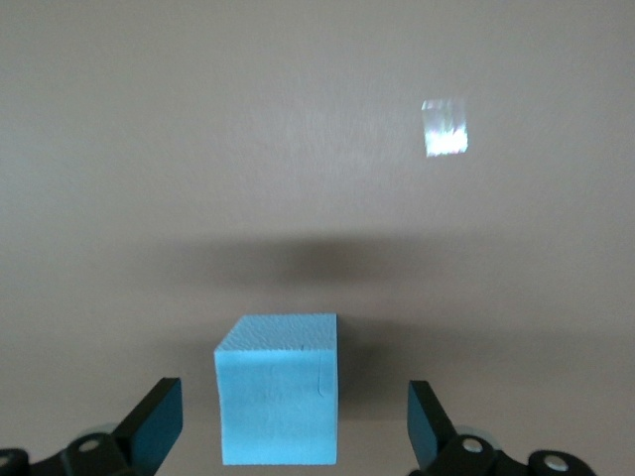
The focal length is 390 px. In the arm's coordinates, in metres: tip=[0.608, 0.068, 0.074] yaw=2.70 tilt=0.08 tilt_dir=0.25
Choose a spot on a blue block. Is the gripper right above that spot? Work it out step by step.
Blue block: pixel (279, 398)
Spot straight below the gripper: (302, 361)
Gap right in the image ≈ -0.012 m
Gap up in the image ≈ -0.020 m
Image right, in the arm's axes = (cos(yaw), sin(yaw)) = (cos(2.70), sin(2.70)) = (-0.904, 0.427)
Image up, in the arm's axes = (-sin(yaw), cos(yaw)) = (-0.427, -0.904)
Move = gap right · image right + gap up · image up = -0.012 · (-0.904, 0.427) + (-0.020) · (-0.427, -0.904) = (0.019, 0.013) m
New position = tip + move = (0.608, 0.068) + (0.019, 0.013) = (0.627, 0.081) m
Length of the move = √(0.019² + 0.013²) = 0.023 m
Lined up (within 0.02 m)? 0.023 ≥ 0.02, so no
